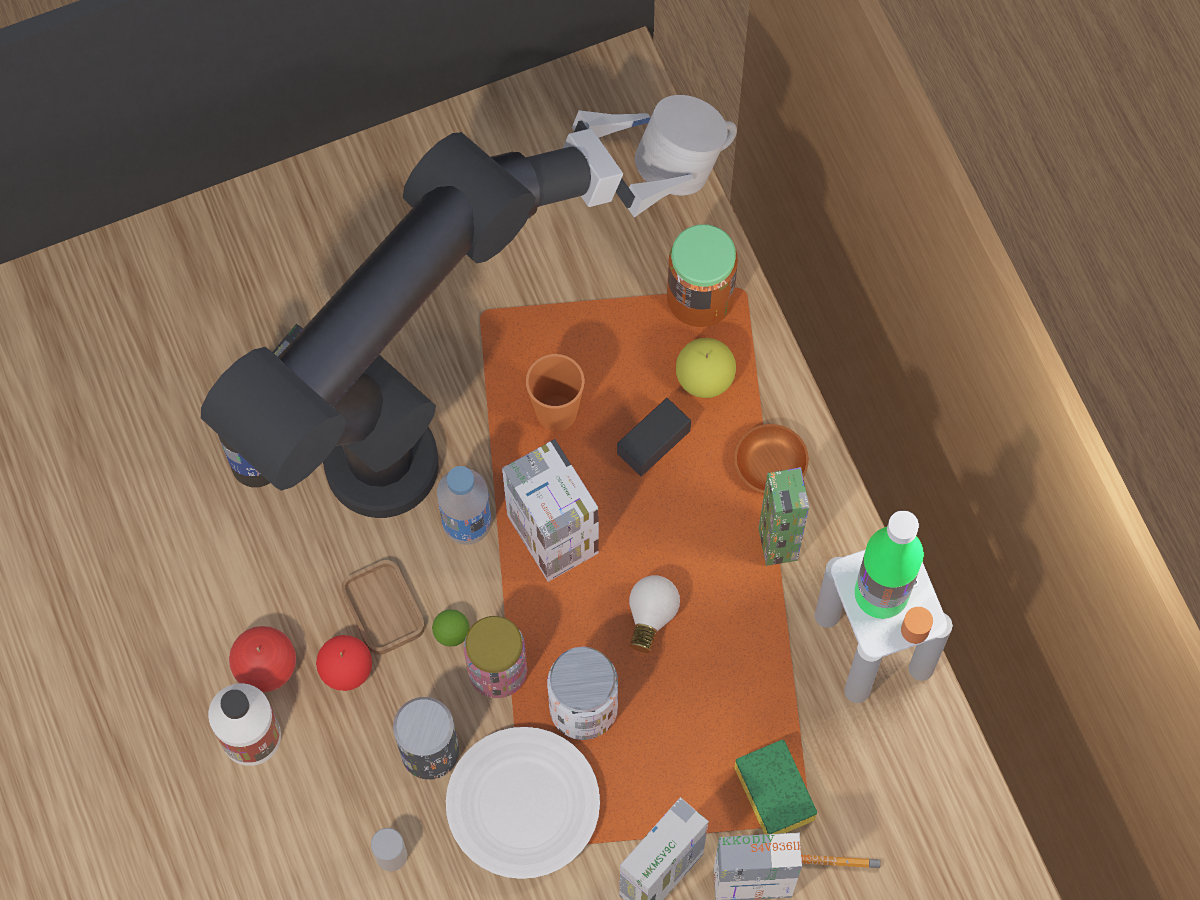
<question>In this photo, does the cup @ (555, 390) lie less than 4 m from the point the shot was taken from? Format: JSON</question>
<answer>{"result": true}</answer>
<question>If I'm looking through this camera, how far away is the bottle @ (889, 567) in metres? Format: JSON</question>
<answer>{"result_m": 2.80}</answer>
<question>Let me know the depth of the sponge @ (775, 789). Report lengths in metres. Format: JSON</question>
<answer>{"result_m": 3.02}</answer>
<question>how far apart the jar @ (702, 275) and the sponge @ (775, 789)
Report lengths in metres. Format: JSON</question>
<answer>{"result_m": 0.59}</answer>
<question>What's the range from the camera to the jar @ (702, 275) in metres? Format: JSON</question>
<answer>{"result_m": 3.13}</answer>
